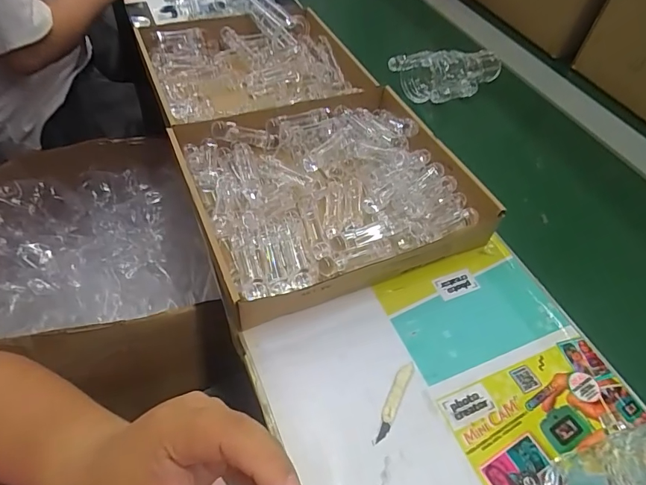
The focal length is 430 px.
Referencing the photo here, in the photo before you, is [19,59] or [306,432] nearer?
[306,432]

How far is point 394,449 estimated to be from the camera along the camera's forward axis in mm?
373

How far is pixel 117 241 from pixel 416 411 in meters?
0.545

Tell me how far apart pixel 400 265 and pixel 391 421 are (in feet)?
0.503

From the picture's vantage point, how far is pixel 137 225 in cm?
70.0

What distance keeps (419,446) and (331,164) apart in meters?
0.344

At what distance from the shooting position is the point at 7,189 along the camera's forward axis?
2.152 feet

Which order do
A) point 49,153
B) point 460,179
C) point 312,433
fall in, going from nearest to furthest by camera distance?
1. point 312,433
2. point 460,179
3. point 49,153

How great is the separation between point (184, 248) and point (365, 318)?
16.20 inches

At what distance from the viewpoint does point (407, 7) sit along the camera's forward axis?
0.944 metres

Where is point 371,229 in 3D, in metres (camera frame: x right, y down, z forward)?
(0.055, -0.015, 0.492)

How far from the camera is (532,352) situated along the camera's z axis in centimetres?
43.9

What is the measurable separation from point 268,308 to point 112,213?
1.563 feet

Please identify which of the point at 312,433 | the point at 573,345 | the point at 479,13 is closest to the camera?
the point at 312,433

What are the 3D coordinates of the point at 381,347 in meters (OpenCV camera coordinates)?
(0.058, 0.103, 0.428)

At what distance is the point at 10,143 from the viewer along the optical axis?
0.788 metres

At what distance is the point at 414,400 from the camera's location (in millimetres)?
398

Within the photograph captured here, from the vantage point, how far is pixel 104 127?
88.0 centimetres

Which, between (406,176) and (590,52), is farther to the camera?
(590,52)

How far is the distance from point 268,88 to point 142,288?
0.374 meters

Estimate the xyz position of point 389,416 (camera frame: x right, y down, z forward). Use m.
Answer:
(0.060, 0.156, 0.388)

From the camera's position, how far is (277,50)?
71.3 centimetres

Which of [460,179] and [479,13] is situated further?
[479,13]
